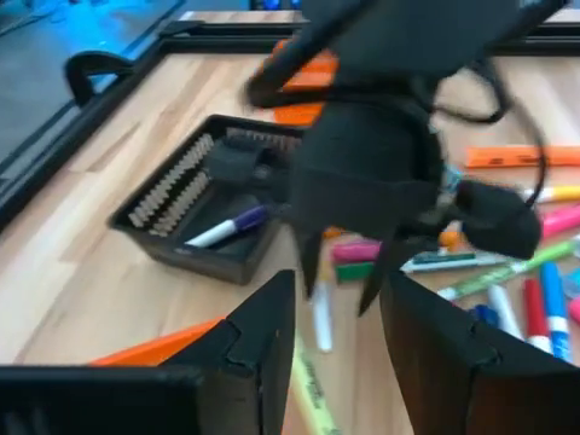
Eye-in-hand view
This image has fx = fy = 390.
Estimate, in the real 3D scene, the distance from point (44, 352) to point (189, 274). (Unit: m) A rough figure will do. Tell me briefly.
Taking depth into account, point (44, 352) and point (189, 274) are 0.11 m apart.
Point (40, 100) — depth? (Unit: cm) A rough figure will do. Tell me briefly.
From the viewpoint of this photo, point (40, 100) is 247 cm away.
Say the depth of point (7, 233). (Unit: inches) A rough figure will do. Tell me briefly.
Looking through the camera, point (7, 233) is about 14 in away.
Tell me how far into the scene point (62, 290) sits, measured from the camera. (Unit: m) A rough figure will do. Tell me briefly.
Measured from the camera, point (62, 290) is 0.31 m away.
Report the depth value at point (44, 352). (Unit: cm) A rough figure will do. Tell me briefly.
Looking through the camera, point (44, 352) is about 27 cm away.
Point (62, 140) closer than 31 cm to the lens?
no
